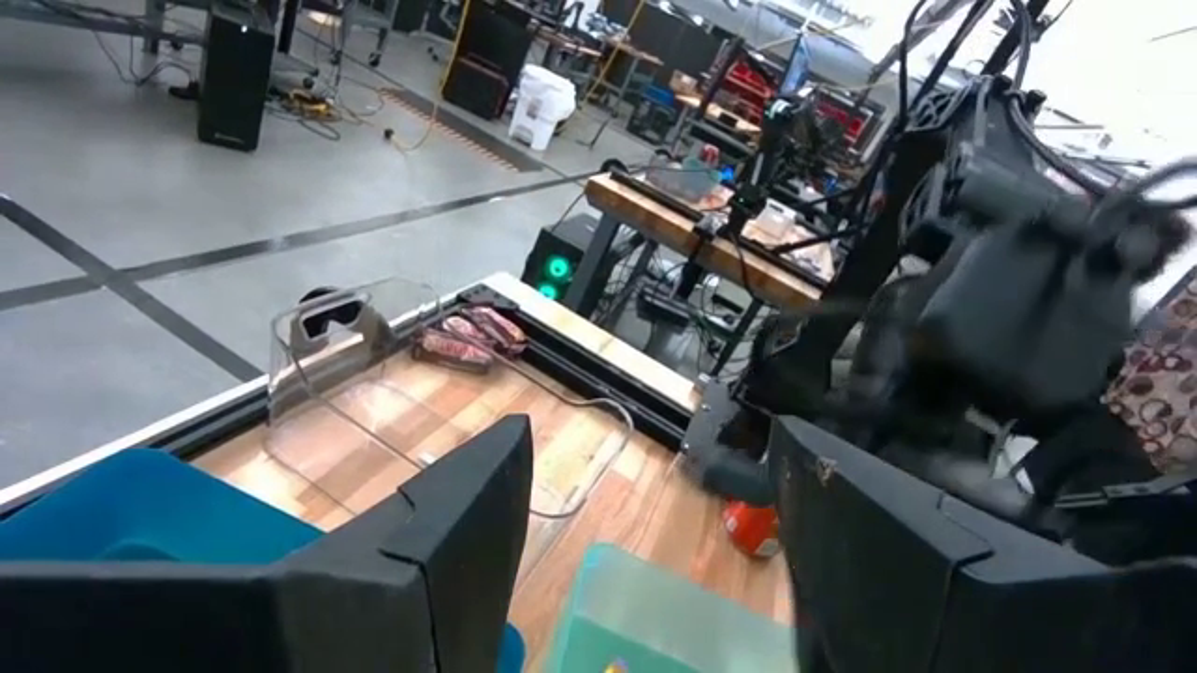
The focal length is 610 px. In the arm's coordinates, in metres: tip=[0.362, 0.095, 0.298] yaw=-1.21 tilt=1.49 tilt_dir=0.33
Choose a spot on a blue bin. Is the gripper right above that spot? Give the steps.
Blue bin: at (113, 505)
Where the gripper would land: below the image
Gap right in the image ~ -0.200 m
Gap up in the image ~ 0.175 m
Image right, in the arm's axes = (cos(yaw), sin(yaw)) = (cos(-1.21), sin(-1.21)) = (0.353, -0.936)
Image up, in the arm's axes = (-sin(yaw), cos(yaw)) = (0.936, 0.353)
Move = gap right * image right + gap up * image up = -0.200 * (0.353, -0.936) + 0.175 * (0.936, 0.353) = (0.093, 0.249) m
Goal = tip + move = (0.362, 0.095) + (0.093, 0.249) = (0.455, 0.344) m
Length of the move = sqrt(0.093**2 + 0.249**2) = 0.266 m
Lined up (within 0.02 m)? 0.266 >= 0.02, so no
